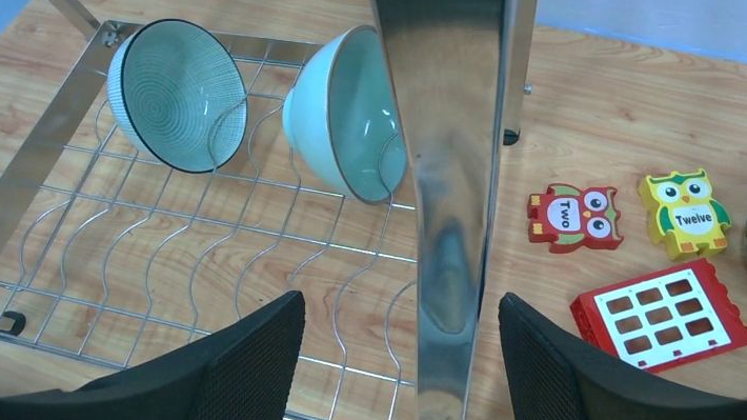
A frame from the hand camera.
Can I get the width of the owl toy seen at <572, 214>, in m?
0.070
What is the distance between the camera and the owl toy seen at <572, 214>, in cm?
35.7
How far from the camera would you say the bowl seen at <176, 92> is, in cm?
35.4
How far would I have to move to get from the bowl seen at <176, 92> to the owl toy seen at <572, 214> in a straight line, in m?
0.327
